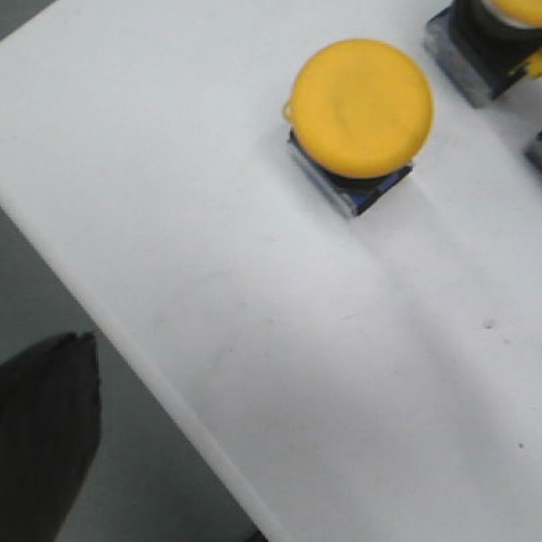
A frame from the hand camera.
> please estimate depth for the yellow button @ <361, 105>
A. 4.4in
B. 10.3in
C. 6.7in
C
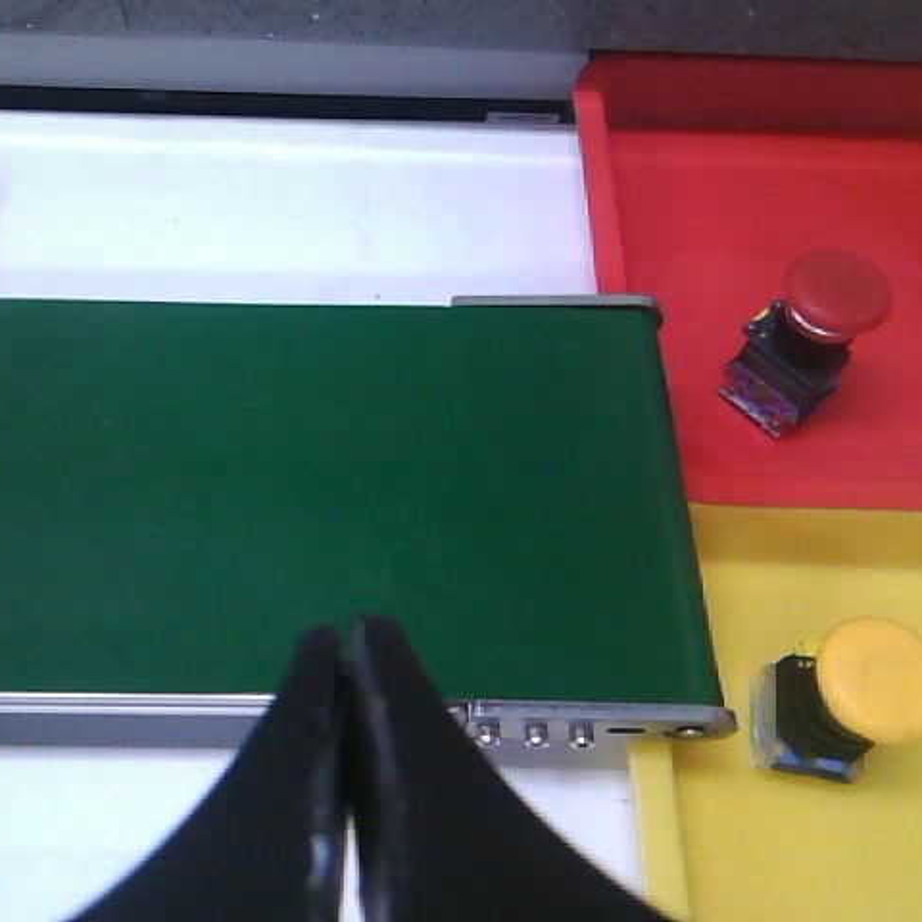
> please estimate depth for the red plastic tray
A. 101.1in
B. 58.0in
C. 19.1in
D. 33.3in
C
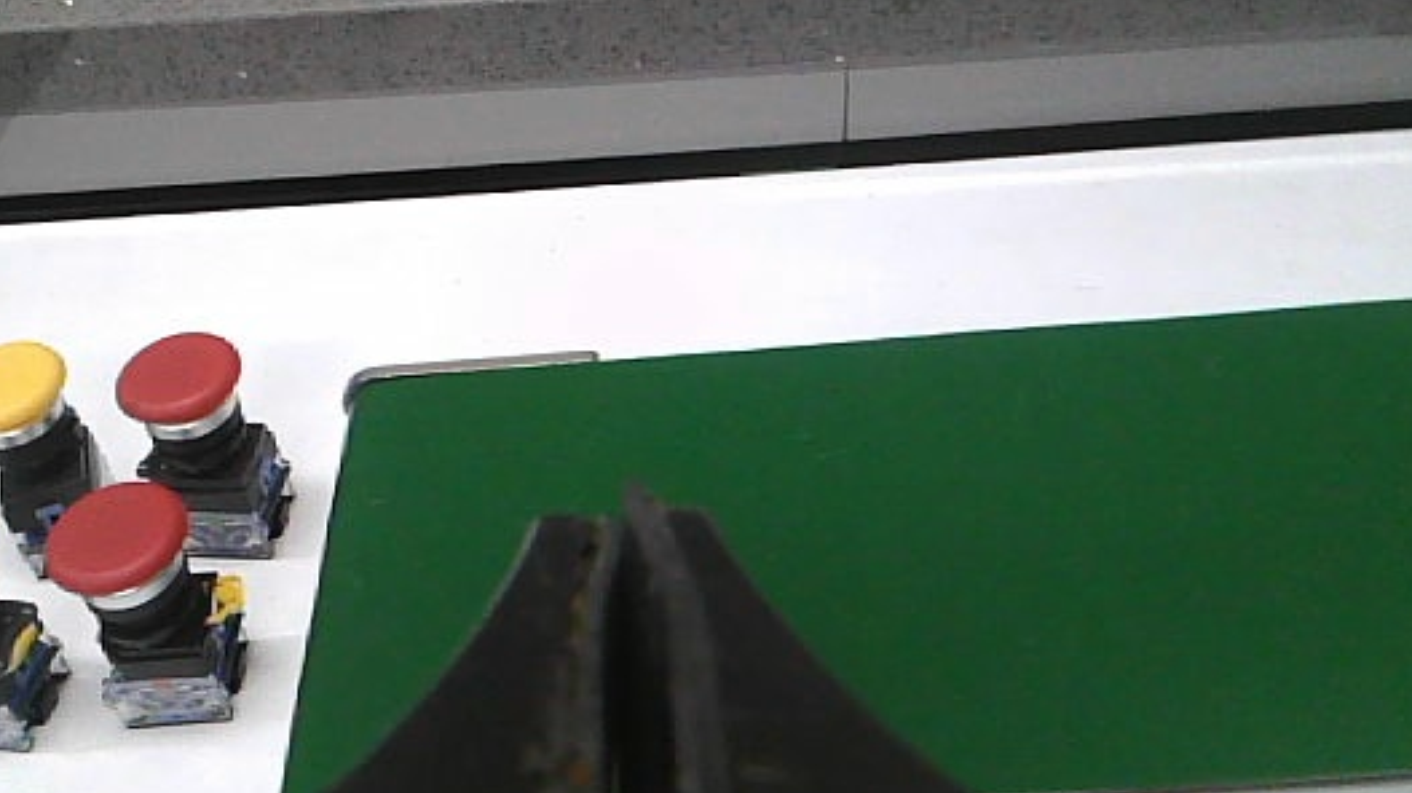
> please estimate depth for the green conveyor belt
A. 13.2in
B. 8.8in
A
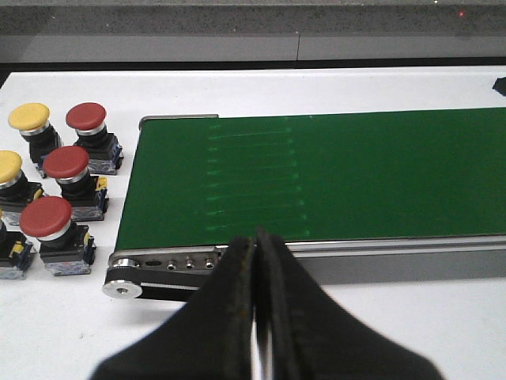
> please estimate depth for the red button @ <46, 215>
A. 24.3in
B. 48.9in
C. 12.0in
C
